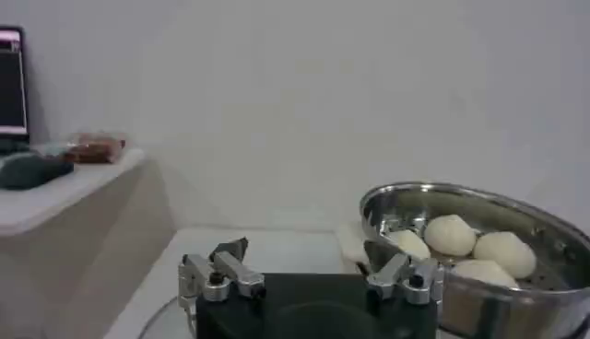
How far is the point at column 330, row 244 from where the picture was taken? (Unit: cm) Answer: Approximately 74.2cm
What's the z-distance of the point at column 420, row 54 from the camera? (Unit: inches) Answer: Approximately 25.1in
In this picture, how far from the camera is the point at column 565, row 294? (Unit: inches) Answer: Approximately 11.2in
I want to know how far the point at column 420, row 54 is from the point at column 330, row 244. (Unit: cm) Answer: Approximately 47.2cm
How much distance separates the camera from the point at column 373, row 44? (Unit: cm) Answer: Approximately 63.2cm
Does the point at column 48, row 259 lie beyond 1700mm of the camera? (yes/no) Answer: No
